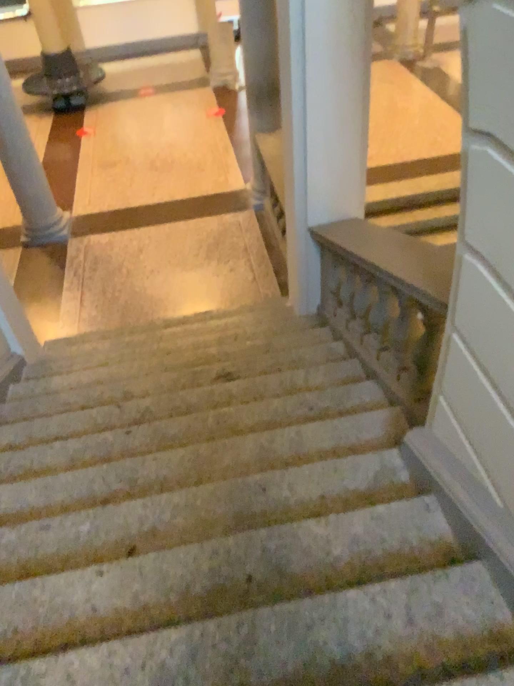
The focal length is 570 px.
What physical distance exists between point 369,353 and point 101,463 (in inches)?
67.4

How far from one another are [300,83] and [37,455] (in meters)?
2.55

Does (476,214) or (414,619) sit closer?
(476,214)

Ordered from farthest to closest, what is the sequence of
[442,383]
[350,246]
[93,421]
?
1. [93,421]
2. [350,246]
3. [442,383]

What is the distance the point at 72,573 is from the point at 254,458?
0.96 metres

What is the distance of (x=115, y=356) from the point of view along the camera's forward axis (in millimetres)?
4488

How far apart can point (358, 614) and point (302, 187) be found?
108 inches

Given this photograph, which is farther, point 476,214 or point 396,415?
point 396,415

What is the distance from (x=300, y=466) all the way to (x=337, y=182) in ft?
6.57

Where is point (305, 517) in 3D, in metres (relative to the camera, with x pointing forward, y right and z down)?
(2.18, 0.19, 0.70)

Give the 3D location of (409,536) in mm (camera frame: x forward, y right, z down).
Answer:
(1976, 536, 697)

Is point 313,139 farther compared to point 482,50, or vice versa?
point 313,139

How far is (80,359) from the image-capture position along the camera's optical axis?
180 inches

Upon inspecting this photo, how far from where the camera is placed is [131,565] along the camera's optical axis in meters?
2.03

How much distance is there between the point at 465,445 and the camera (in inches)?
72.0

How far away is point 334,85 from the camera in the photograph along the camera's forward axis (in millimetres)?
3367

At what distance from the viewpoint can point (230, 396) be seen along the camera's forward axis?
11.1 feet

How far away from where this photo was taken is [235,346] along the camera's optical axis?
4293 millimetres

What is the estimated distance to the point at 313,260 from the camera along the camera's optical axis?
4.17m

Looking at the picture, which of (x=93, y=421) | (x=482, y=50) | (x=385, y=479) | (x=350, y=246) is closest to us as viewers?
(x=482, y=50)

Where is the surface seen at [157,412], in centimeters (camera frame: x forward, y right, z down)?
(332, -57, 45)

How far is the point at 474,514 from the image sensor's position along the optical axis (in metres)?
1.78

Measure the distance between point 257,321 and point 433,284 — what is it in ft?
8.65
